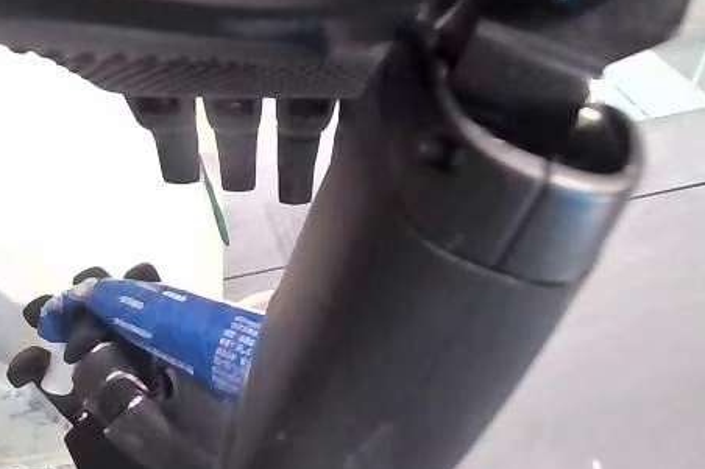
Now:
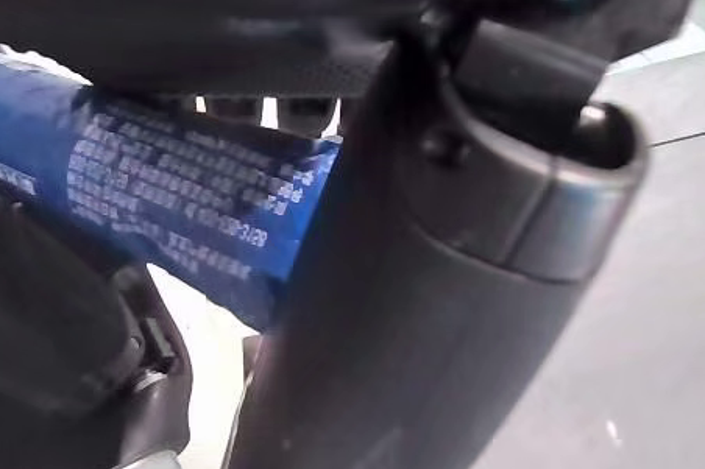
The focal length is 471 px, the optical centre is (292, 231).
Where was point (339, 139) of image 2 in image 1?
moved
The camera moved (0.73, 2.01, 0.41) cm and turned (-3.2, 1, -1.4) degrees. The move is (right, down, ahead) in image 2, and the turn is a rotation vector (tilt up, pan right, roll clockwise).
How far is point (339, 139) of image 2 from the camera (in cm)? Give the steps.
Match in image 1: it moved, so can't triangulate
Estimated depth: about 7.7 cm
